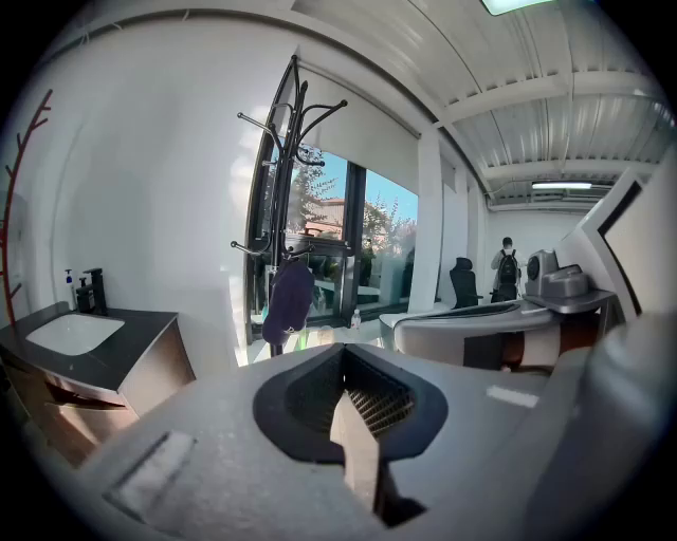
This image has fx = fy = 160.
larger camera distance the point at (x=431, y=213) or the point at (x=290, y=242) = point at (x=431, y=213)
lens-to-point at (x=422, y=297) distance (feet) = 5.2
the point at (x=396, y=380) or the point at (x=337, y=194) in front = point at (x=396, y=380)
the point at (x=410, y=191) distance from viewpoint (feet) = 4.8
lens-to-point at (x=452, y=206) distance (feet) = 6.3
point-to-point distance the point at (x=337, y=194)–the point at (x=422, y=297) (feet) = 4.3
true distance the point at (x=452, y=206) to the point at (x=431, y=213) (feet) = 2.6
